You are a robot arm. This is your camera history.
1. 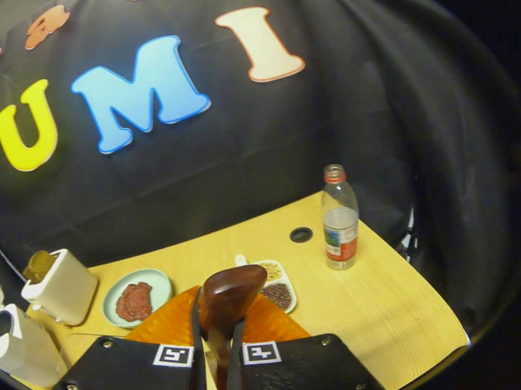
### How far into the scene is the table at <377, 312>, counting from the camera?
30.1 cm.

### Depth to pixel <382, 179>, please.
72.1 cm.

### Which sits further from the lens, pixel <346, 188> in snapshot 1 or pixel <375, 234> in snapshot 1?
Pixel <375, 234> in snapshot 1.

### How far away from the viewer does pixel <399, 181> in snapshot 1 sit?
69.7 cm.

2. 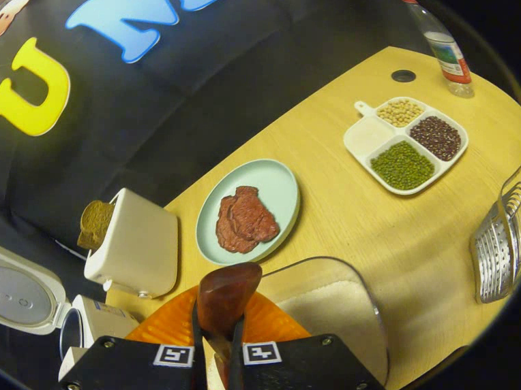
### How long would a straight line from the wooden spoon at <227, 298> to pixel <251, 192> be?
32.6 cm.

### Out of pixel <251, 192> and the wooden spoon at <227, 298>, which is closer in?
The wooden spoon at <227, 298>.

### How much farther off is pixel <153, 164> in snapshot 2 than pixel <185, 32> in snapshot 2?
22.4 cm.

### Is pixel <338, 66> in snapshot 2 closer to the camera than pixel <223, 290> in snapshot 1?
Nope.

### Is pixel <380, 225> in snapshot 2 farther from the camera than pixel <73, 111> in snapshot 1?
Nope.

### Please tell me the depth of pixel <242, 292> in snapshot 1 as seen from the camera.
8.4 cm.

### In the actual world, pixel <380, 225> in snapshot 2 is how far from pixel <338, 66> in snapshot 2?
51.9 cm.

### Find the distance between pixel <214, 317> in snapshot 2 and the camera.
8.5 cm.

